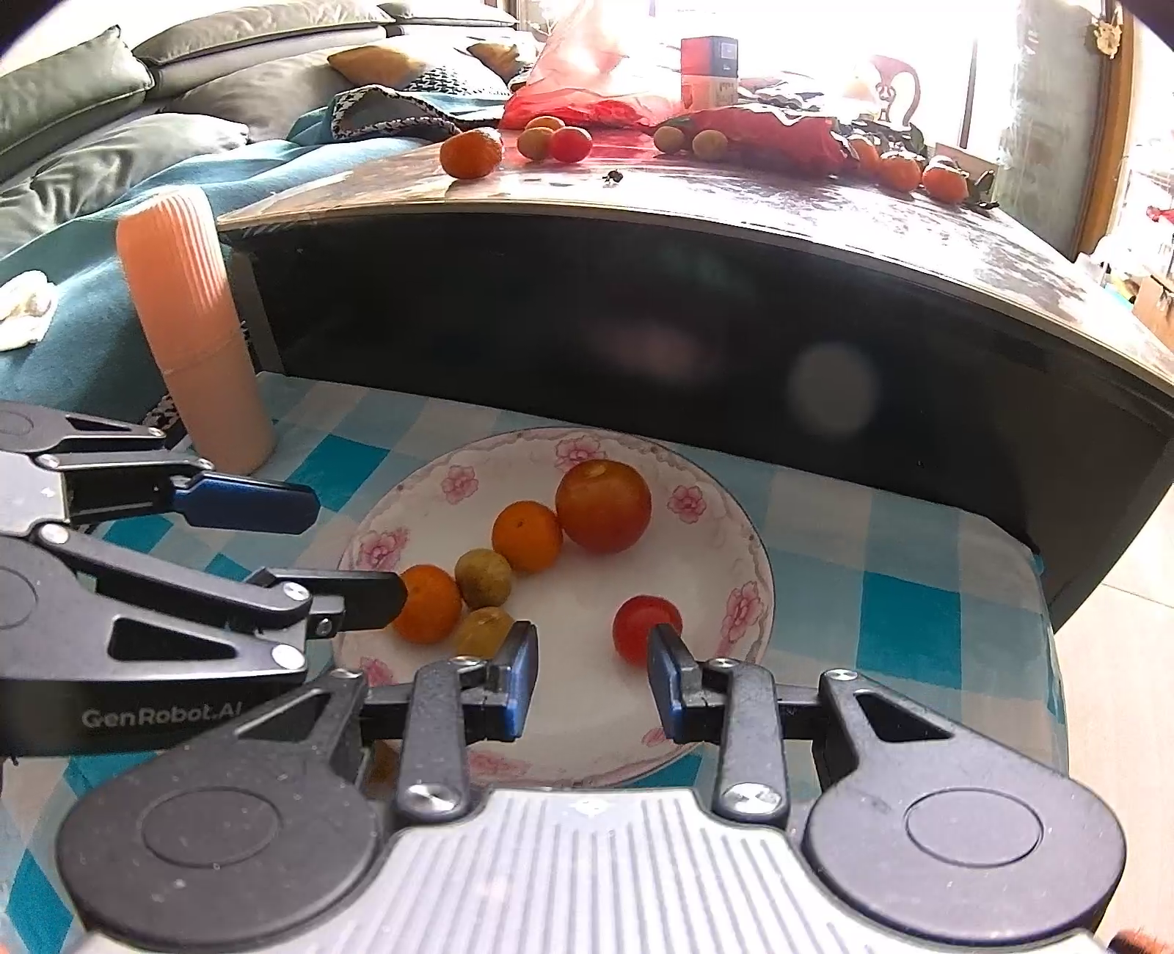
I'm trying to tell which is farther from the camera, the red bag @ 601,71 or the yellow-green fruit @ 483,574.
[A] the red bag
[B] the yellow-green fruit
A
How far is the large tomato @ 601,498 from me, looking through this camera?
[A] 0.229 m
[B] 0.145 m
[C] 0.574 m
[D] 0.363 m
A
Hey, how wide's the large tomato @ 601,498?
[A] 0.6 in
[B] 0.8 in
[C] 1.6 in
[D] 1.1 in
C
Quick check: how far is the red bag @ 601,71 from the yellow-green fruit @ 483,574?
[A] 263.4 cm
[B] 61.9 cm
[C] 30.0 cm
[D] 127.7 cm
B
